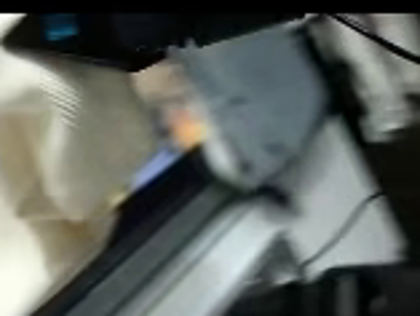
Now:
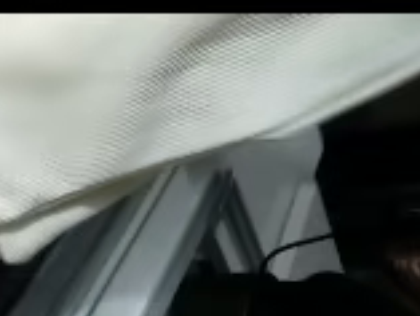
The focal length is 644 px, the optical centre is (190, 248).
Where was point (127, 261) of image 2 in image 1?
[199, 239]
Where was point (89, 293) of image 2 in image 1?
[168, 252]
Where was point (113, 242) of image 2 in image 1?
[189, 223]
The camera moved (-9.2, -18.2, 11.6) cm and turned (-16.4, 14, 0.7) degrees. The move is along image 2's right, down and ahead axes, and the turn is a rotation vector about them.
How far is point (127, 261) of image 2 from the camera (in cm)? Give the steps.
In image 1: (199, 239)
Lens distortion: small
Without the rotation = (199, 239) rotated by (16.4, -14, -0.7) degrees = (33, 46)
Disparity in y = 46 - 261 = -215 px
Pixels from centre = 46 - 248 = -202 px
Depth = (focal length * move down - pixels from centre * move ahead) / disparity = (644 * (-18.2) - (-202) * 11.6) / (-215) = (-11720.8 - (-2343.2)) / (-215) = -9377.6 / (-215) = 43.6 cm
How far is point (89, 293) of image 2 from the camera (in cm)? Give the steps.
In image 1: (168, 252)
Lens distortion: small
Without the rotation = (168, 252) rotated by (16.4, -14, -0.7) degrees = (-1, 59)
Disparity in y = 59 - 293 = -234 px
Pixels from centre = 59 - 248 = -189 px
Depth = (focal length * move down - pixels from centre * move ahead) / disparity = (644 * (-18.2) - (-189) * 11.6) / (-234) = (-11720.8 - (-2192.4)) / (-234) = -9528.4 / (-234) = 40.7 cm
